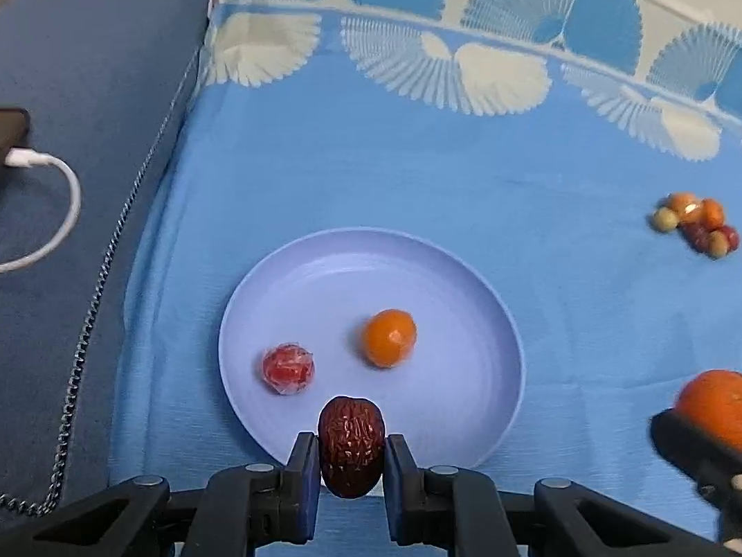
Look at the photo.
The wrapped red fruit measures 4 cm across.
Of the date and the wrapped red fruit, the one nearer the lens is the date.
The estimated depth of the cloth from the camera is 47 cm.
